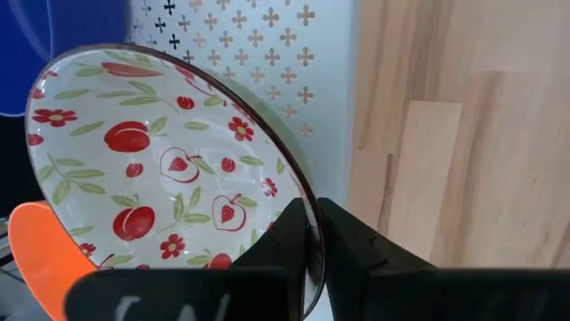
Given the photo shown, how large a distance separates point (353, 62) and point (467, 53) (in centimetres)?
16.0

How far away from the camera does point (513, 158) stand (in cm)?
23.1

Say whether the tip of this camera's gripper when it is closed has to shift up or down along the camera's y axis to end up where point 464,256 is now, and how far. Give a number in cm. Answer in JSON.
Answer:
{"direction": "down", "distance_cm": 7.0}

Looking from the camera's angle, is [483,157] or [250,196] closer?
[250,196]

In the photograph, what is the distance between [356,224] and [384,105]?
20.1cm

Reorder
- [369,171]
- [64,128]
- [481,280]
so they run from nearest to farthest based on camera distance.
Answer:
[481,280], [64,128], [369,171]

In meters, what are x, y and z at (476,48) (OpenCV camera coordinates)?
(0.144, -0.087, 0.217)

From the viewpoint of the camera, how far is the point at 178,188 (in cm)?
13.9

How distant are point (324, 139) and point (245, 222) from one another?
0.053 m

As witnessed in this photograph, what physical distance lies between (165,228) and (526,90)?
0.869 feet

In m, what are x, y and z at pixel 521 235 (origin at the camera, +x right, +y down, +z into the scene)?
(0.203, 0.063, 0.248)

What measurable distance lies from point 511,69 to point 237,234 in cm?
23.1

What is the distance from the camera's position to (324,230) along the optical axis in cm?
8.8

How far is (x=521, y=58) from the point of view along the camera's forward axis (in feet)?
0.686

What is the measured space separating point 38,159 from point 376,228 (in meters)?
0.276

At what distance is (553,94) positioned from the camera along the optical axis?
8.21 inches

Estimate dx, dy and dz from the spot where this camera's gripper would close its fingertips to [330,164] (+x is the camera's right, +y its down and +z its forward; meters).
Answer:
(0.009, -0.019, 0.021)

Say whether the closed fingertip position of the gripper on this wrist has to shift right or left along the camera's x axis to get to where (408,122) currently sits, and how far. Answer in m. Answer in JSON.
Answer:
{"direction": "right", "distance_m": 0.097}

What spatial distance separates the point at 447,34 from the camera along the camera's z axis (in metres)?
0.222

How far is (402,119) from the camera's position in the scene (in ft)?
0.837

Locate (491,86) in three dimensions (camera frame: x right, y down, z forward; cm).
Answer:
(15.8, -5.9, 22.2)

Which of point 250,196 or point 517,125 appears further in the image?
point 517,125

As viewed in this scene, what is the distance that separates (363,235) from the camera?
74 mm

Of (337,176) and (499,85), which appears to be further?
(499,85)

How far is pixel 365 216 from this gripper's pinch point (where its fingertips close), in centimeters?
20.6

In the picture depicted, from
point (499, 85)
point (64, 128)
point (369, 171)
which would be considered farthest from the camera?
point (369, 171)

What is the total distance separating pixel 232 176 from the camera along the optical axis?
13.1 centimetres
